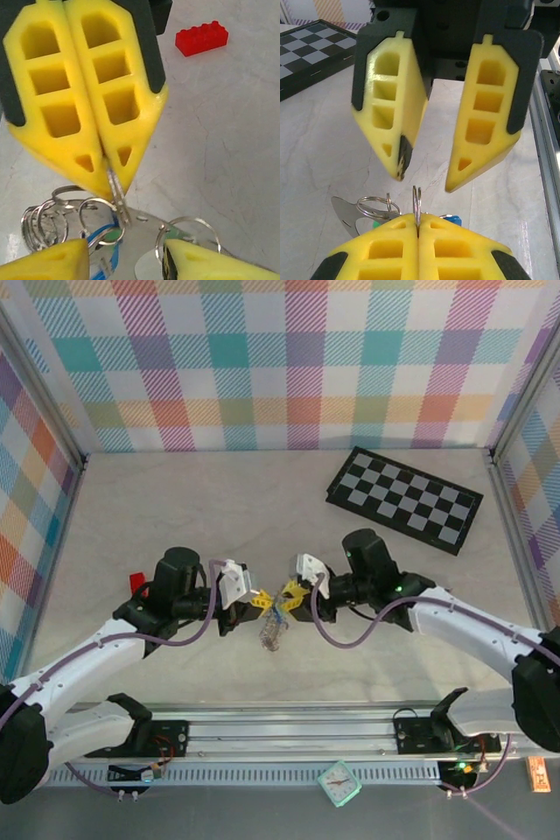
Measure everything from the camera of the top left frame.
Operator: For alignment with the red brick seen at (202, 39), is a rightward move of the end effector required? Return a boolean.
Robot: true
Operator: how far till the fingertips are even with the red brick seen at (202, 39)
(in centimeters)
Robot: 36.4 centimeters
